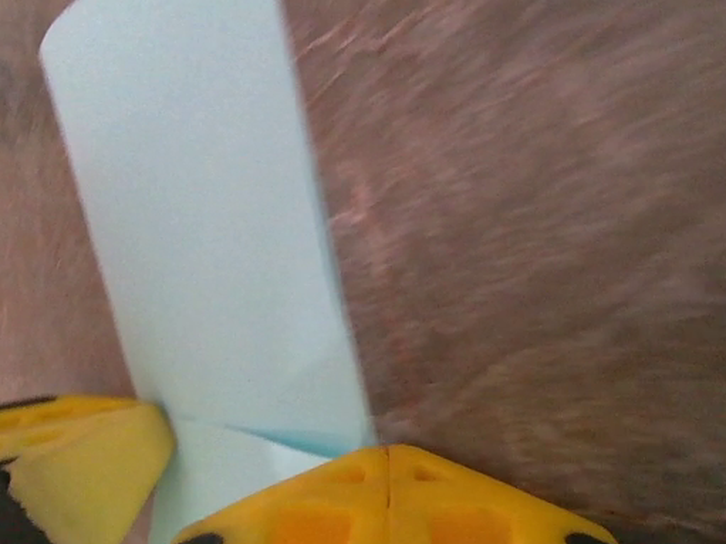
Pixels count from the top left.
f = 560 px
> Could you figure out which of the point at (67, 56) and the point at (191, 85) is farther away?
The point at (67, 56)
> Could you figure out which of the point at (344, 253) and the point at (215, 283) is farther away?
The point at (215, 283)
> Could you figure out which of the point at (226, 514) and the point at (320, 301) is farther away?
The point at (320, 301)
> In this photo, does the point at (462, 179) lie less than 4 cm from the point the shot was taken from? (Y/N)
N
